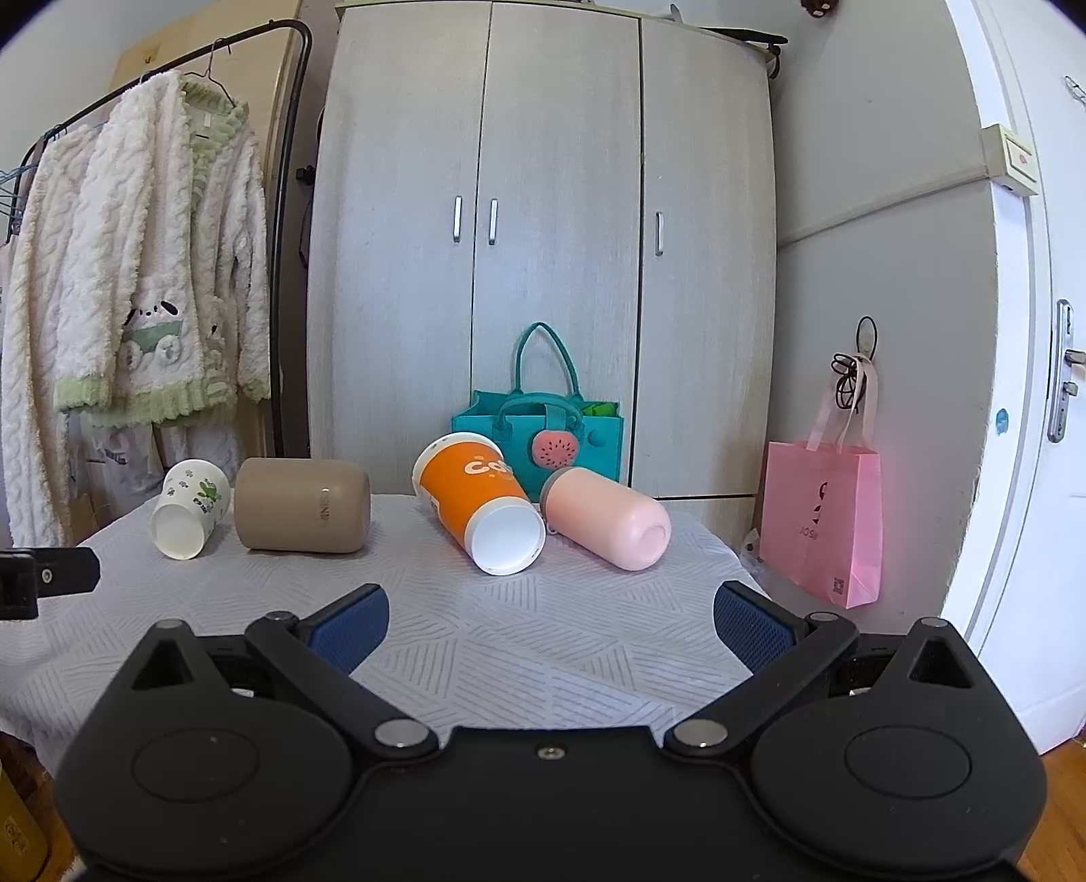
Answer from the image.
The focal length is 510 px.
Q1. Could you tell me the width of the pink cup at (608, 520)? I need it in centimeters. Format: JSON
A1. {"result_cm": 5.9}

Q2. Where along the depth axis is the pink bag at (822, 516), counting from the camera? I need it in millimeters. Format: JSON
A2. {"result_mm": 812}

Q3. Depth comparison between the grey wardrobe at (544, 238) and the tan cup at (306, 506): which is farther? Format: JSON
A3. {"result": "grey wardrobe"}

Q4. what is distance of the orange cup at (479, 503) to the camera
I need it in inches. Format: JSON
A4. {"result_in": 14.4}

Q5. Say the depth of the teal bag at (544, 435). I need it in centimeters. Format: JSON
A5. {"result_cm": 84.2}

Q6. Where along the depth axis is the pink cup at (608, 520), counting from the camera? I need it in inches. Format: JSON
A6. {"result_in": 15.1}

